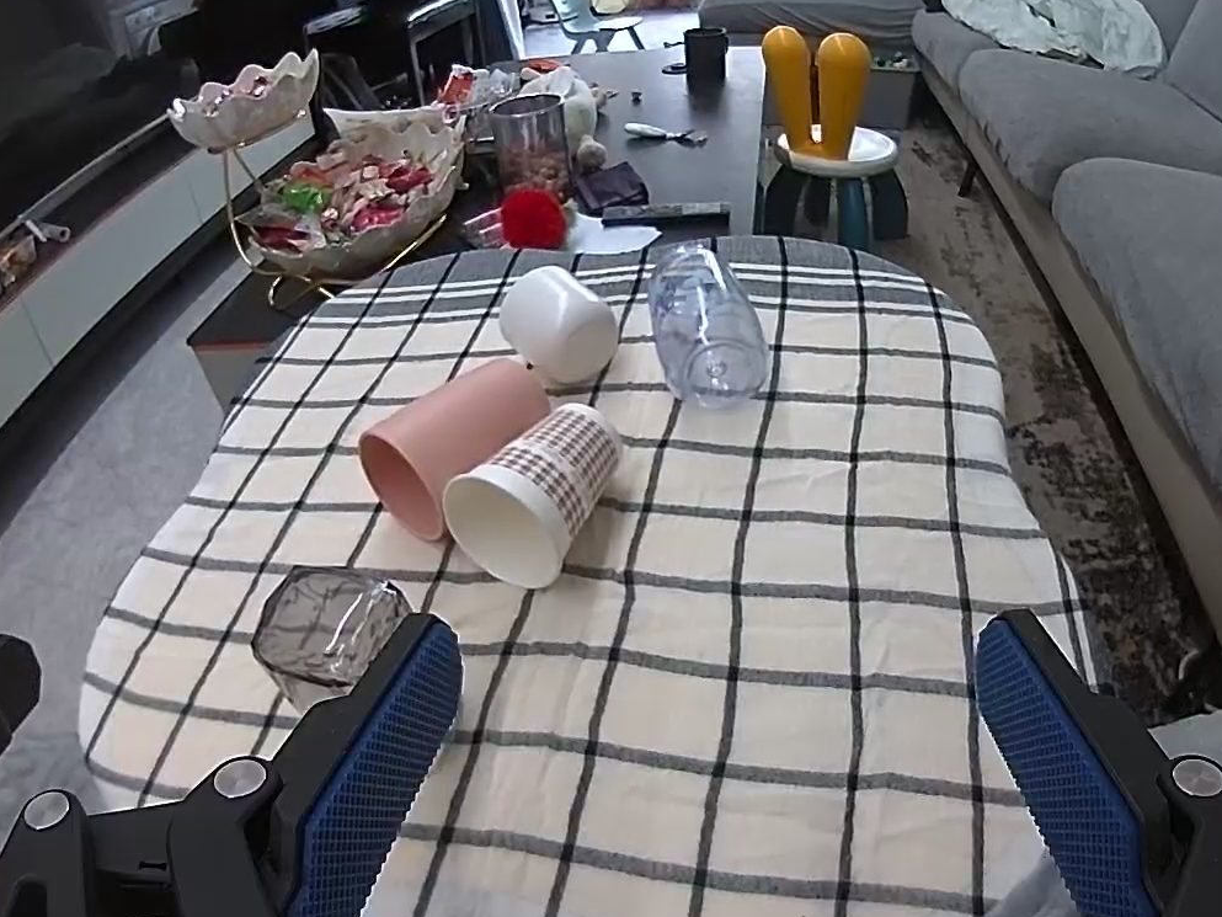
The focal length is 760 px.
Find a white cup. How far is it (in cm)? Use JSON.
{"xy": [559, 325], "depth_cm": 49.0}
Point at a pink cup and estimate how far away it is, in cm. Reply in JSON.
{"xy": [457, 425], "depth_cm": 40.5}
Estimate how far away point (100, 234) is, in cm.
129.4
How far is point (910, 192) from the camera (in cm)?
190.9
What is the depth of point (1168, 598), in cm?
90.5
